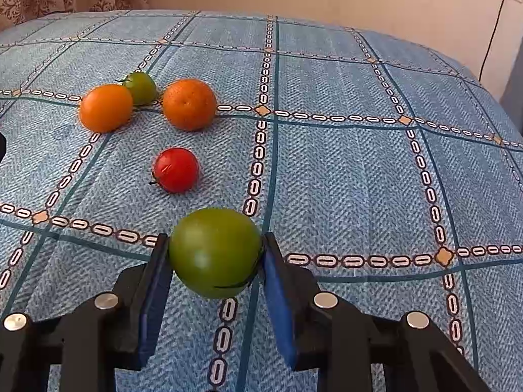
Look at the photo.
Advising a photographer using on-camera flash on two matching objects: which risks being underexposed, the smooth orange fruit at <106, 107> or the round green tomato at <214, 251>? The smooth orange fruit
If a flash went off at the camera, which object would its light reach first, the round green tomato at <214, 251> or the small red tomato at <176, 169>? The round green tomato
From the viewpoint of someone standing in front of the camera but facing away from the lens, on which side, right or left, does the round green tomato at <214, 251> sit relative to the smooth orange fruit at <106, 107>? Right
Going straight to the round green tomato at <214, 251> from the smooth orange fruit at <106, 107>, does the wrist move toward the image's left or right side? Right
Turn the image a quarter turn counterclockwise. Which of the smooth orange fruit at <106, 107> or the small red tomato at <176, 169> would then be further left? The smooth orange fruit
